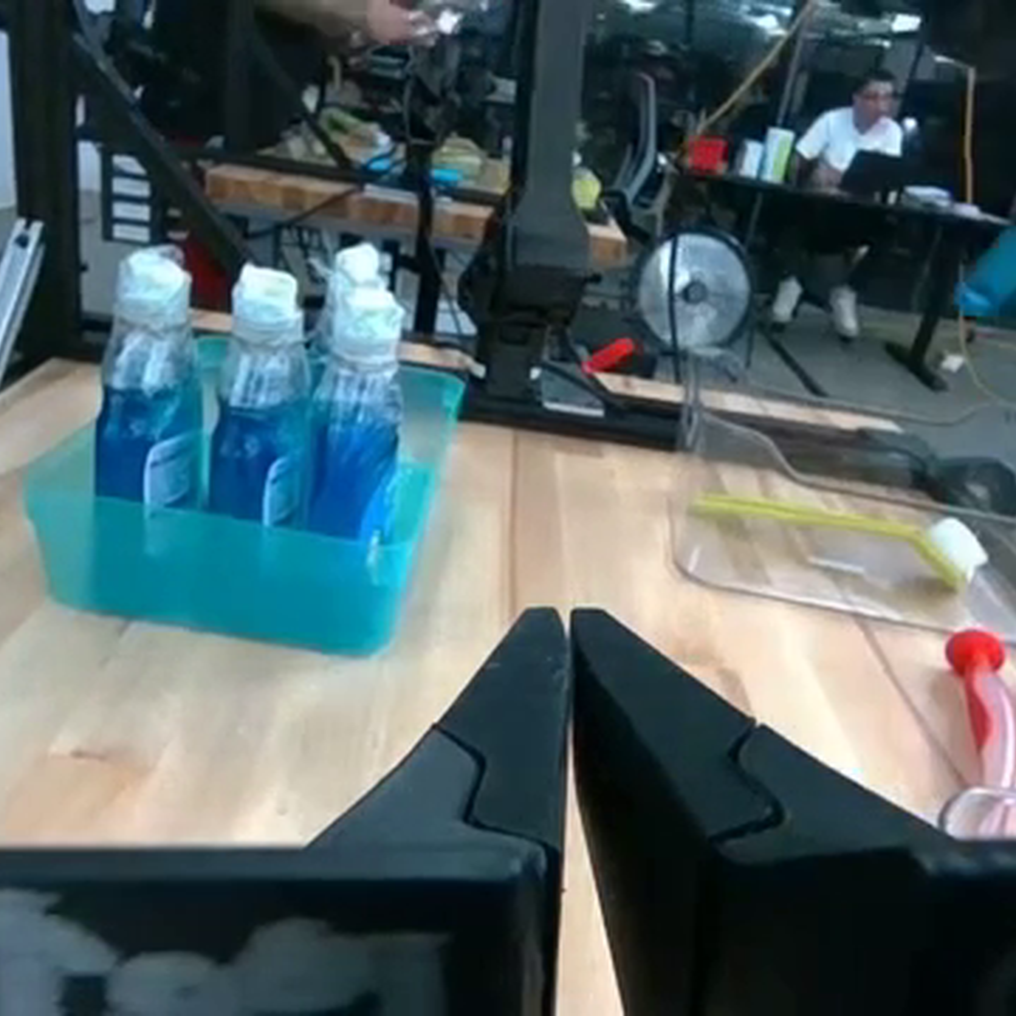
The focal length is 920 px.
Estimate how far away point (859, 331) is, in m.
4.566
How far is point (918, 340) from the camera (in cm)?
456.6
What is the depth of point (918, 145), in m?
3.945
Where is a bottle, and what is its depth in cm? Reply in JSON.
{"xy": [261, 427], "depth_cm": 40.5}
